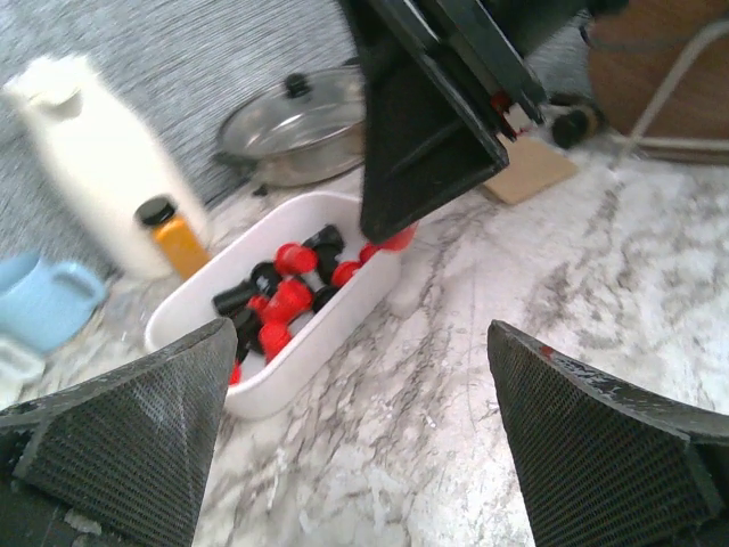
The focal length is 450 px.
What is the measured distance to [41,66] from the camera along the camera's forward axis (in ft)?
1.472

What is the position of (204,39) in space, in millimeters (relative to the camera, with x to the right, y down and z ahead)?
(-239, -353, 662)

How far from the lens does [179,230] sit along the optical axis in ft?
1.627

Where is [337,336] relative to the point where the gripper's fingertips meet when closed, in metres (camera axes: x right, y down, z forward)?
(-0.017, 0.036, 0.245)

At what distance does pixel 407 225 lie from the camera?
21.0cm

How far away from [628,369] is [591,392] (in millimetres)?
293

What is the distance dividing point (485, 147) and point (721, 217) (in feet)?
1.255

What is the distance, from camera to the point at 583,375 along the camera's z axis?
0.097m

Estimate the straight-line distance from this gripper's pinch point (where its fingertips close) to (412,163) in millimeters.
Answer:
86

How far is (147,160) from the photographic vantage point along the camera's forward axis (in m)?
0.503

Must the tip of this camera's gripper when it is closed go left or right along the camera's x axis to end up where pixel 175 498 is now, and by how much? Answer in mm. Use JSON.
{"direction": "left", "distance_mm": 38}

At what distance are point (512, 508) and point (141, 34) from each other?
27.46 inches

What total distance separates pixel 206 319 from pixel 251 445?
0.495ft

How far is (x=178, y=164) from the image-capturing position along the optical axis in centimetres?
69.0

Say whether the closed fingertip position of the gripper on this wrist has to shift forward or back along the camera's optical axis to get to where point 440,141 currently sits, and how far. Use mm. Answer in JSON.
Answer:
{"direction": "forward", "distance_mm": 34}

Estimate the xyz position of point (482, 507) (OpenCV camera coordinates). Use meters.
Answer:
(0.077, 0.152, 0.290)

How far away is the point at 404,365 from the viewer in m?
0.385

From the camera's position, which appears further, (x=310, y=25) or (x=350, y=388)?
(x=310, y=25)

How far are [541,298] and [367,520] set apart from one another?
0.236 m

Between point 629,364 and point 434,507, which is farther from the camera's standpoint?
point 629,364

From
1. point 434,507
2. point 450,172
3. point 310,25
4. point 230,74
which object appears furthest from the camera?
point 310,25

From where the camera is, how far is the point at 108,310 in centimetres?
54.5

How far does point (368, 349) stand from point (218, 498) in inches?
6.67

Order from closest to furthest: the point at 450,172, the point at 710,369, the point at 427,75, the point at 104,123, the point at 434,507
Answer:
1. the point at 427,75
2. the point at 450,172
3. the point at 434,507
4. the point at 710,369
5. the point at 104,123

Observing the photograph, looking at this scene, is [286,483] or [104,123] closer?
[286,483]

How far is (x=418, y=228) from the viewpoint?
515 mm

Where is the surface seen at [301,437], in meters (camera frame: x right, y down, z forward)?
(-0.051, 0.130, 0.359)
